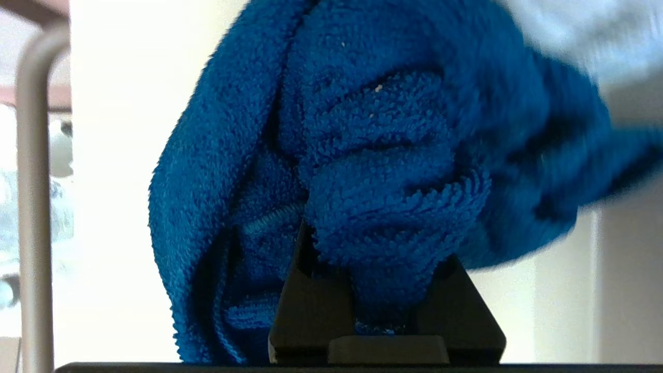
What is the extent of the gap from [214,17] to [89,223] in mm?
107

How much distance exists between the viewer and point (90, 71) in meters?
0.141

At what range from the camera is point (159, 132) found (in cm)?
14.5

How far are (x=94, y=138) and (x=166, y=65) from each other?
0.046 meters

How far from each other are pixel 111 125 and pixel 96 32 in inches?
1.50

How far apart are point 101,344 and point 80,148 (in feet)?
0.310

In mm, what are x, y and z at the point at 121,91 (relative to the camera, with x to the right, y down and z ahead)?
(-89, -42, 142)

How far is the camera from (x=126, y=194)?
14.9 centimetres

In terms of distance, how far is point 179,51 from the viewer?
13.9 centimetres

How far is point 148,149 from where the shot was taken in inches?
5.75

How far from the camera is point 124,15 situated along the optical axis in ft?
0.451

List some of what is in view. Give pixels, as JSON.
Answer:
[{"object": "bunched deep-blue terry towel", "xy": [372, 171]}]

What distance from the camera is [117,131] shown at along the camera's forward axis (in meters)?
0.144

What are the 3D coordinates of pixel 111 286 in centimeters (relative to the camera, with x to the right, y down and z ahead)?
(-10.4, 4.5, 15.7)

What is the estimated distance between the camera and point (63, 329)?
166mm
